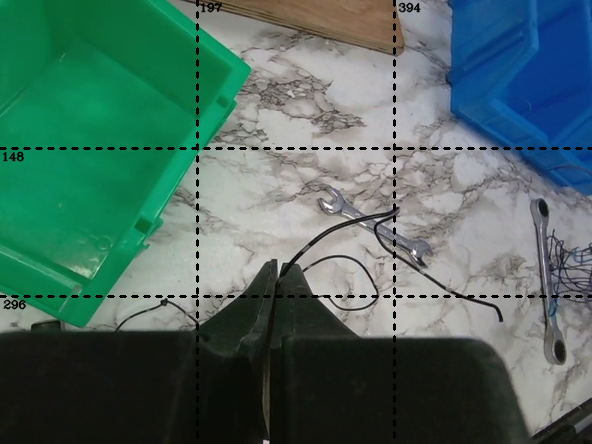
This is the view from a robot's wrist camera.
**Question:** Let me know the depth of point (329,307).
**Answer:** Approx. 321mm.

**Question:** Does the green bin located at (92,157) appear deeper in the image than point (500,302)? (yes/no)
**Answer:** No.

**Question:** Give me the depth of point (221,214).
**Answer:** Approx. 286mm.

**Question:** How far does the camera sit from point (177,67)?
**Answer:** Approx. 241mm.

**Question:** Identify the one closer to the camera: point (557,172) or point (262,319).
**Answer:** Point (262,319).

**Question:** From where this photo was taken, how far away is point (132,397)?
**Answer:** Approx. 30mm.

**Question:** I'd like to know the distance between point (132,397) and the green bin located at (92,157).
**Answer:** Approx. 255mm.

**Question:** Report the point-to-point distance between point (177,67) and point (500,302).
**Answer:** Approx. 443mm.

